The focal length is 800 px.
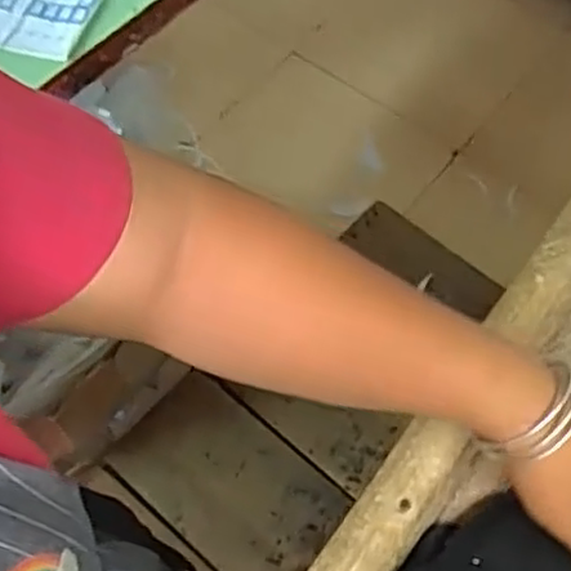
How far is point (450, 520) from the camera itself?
473 mm

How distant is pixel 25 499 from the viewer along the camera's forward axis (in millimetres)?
267

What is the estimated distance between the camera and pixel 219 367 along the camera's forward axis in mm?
423

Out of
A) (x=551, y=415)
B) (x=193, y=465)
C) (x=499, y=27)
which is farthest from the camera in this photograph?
(x=499, y=27)

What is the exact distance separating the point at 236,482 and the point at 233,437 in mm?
79

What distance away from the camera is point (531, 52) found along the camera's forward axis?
2008mm

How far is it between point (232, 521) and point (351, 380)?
0.989 metres

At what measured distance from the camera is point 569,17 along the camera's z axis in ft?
6.357

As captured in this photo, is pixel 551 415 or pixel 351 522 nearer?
pixel 551 415

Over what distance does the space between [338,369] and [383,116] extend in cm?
157.8

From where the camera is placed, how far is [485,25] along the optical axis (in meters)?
2.057

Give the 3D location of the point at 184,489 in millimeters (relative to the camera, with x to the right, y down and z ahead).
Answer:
(-167, 341, 1347)

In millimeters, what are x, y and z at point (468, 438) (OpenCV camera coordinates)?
(106, 89, 459)

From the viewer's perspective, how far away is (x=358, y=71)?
6.177 ft

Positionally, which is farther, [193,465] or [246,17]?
[246,17]

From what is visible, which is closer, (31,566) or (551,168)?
(31,566)

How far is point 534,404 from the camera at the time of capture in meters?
0.389

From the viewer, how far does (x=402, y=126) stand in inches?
74.37

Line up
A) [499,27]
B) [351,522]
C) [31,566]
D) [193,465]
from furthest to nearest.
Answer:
[499,27], [193,465], [351,522], [31,566]

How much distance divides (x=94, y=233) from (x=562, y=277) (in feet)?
1.053

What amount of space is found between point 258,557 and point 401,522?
93.2 cm

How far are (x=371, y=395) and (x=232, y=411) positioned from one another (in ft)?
3.380

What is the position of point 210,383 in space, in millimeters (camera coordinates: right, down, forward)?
(-132, 175, 1435)
